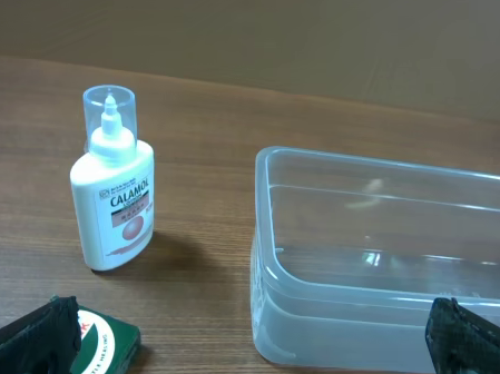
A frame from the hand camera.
Robot, how far are your fingertips from the white Calamol bottle?
a) 6.7 in b) 28.7 in c) 13.9 in d) 3.2 in
a

Robot, how far are your fingertips from the green box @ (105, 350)?
a) 12.7 in b) 6.1 in
b

